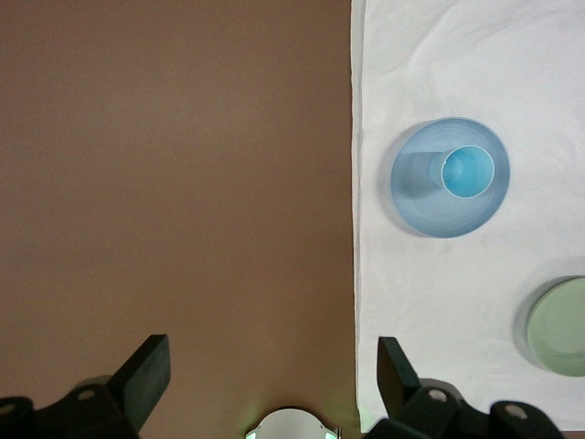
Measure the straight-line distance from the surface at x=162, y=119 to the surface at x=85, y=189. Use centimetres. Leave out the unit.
18.5
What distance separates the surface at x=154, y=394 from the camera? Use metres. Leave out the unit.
0.137
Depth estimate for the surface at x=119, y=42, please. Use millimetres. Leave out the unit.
558
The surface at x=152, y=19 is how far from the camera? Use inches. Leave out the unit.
21.7
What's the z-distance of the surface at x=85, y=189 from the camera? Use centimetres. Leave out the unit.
61.0
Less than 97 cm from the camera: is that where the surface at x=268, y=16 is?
yes
